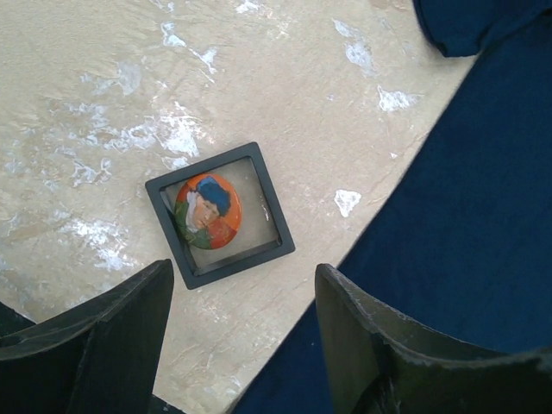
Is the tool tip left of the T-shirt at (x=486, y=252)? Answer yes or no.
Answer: Yes.
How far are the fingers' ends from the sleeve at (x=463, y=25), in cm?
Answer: 20.7 cm.
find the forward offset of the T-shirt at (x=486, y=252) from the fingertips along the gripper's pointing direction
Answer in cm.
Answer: 6.3 cm.
